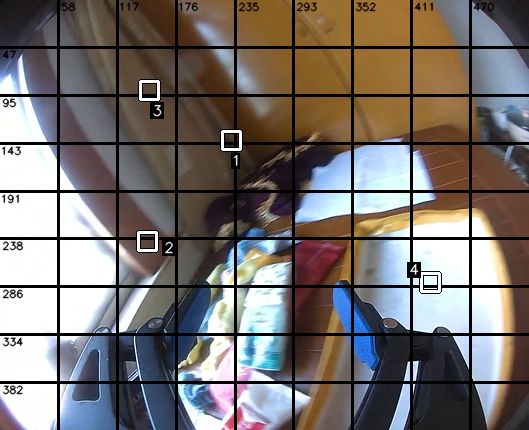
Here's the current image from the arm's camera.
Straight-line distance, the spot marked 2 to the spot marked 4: 49.9 cm.
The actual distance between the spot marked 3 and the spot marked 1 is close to 30.9 cm.
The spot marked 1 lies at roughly 59.5 cm from the camera.
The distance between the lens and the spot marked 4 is 17.2 cm.
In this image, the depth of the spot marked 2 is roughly 38.8 cm.
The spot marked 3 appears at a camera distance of 35.2 cm.
